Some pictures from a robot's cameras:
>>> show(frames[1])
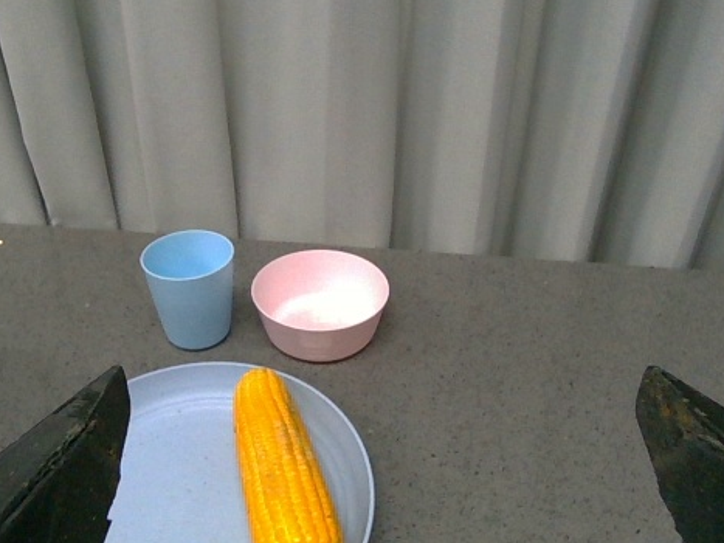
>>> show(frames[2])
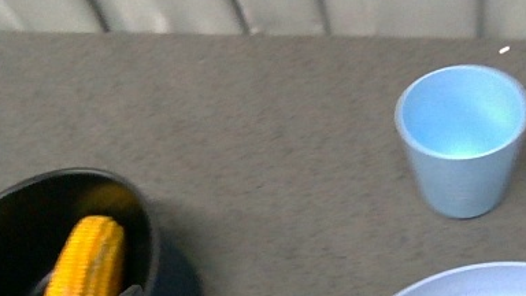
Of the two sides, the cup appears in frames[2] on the right.
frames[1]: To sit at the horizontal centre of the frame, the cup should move right.
